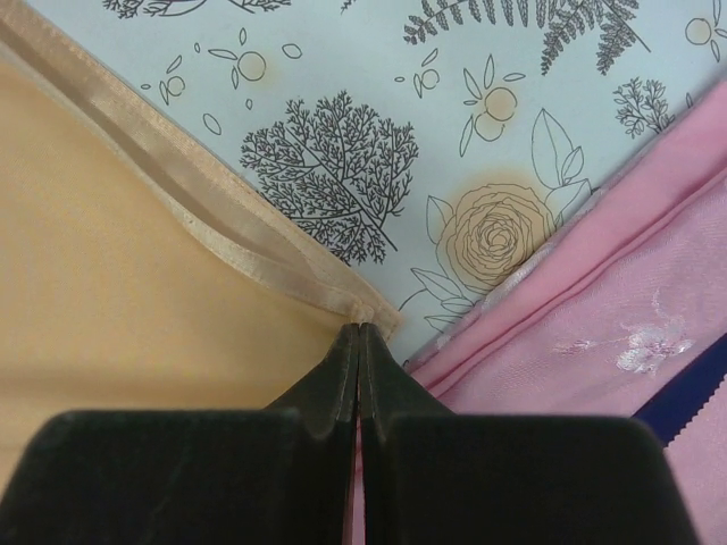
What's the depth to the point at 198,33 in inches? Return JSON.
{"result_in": 5.6}
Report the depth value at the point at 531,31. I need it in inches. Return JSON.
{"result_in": 5.6}
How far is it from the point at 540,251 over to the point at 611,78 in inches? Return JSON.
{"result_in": 2.4}
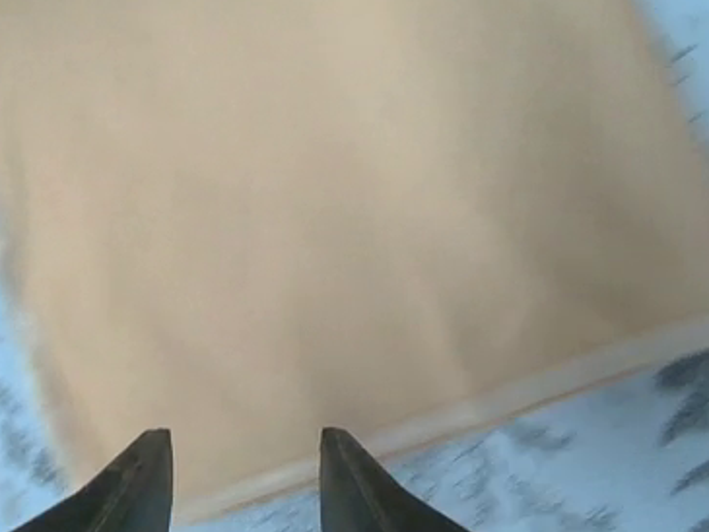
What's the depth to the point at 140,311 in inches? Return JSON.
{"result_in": 10.9}
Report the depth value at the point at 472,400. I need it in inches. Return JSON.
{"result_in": 8.9}
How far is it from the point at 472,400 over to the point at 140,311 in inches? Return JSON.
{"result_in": 5.0}
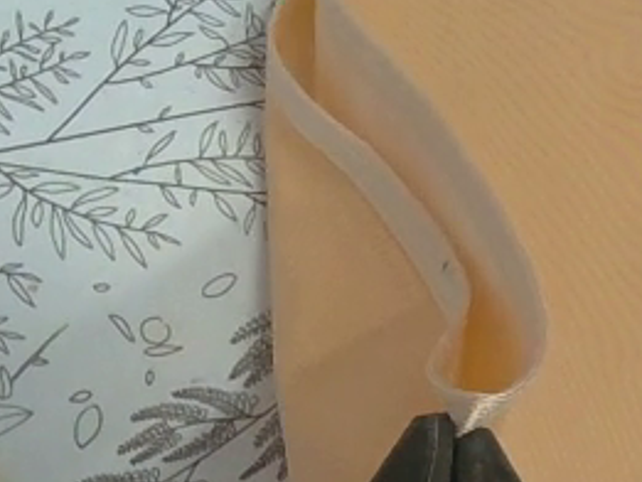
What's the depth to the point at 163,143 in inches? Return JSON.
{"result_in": 8.3}
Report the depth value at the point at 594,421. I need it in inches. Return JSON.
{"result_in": 9.5}
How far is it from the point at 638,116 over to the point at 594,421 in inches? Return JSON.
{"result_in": 3.2}
